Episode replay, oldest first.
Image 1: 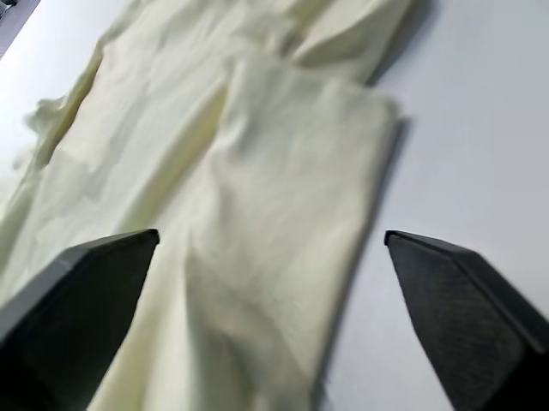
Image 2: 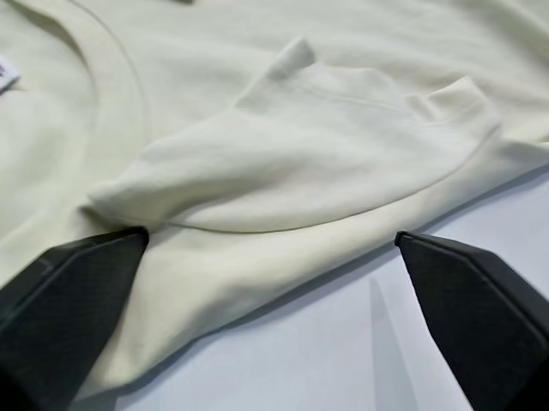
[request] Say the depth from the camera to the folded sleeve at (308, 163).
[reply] It's 106 mm away.
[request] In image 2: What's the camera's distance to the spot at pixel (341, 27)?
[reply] I'd estimate 159 mm.
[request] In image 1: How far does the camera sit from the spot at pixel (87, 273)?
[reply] The depth is 63 mm.
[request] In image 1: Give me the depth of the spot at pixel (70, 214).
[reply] Somewhere near 226 mm.
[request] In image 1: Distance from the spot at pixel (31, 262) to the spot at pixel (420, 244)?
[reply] The distance is about 303 mm.
